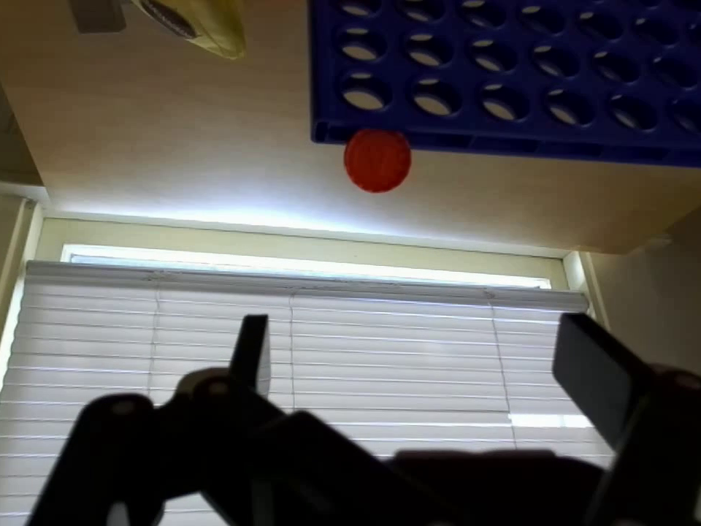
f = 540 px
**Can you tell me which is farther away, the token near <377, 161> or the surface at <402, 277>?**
The surface at <402, 277>.

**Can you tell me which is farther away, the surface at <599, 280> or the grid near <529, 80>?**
The surface at <599, 280>.

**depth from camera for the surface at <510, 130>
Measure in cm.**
26.1 cm.

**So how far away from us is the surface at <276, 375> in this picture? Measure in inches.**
29.2 in.

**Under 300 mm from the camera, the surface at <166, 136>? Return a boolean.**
False

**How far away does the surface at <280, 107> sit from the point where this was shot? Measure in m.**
0.579 m.

